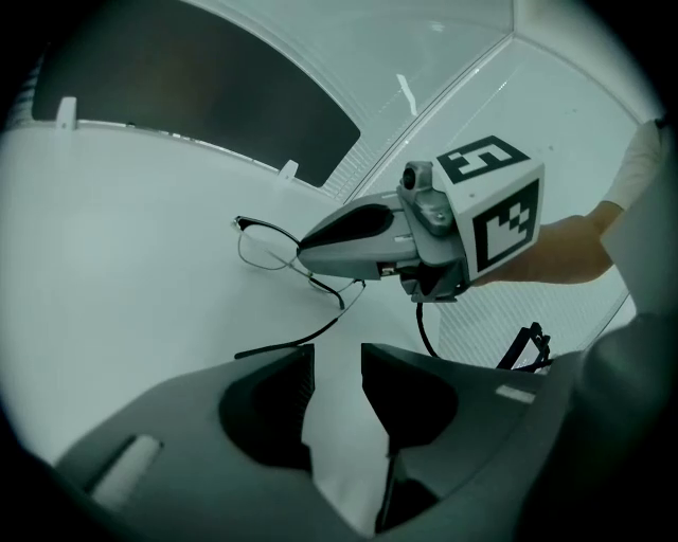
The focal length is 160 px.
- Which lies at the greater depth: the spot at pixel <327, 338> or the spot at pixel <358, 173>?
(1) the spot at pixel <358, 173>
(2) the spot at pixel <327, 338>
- 1
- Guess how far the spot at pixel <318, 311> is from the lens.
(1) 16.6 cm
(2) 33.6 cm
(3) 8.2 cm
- 1
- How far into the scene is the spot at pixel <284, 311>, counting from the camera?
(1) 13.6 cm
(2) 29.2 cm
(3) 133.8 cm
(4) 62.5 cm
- 1
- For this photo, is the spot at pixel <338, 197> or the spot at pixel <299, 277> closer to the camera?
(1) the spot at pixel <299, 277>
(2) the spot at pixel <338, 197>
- 1
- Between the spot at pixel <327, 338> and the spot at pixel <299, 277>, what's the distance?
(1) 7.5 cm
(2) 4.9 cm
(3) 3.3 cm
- 1
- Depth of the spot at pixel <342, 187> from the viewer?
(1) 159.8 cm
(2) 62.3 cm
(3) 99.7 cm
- 2
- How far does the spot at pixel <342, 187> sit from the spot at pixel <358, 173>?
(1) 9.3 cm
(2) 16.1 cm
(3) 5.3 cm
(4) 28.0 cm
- 1
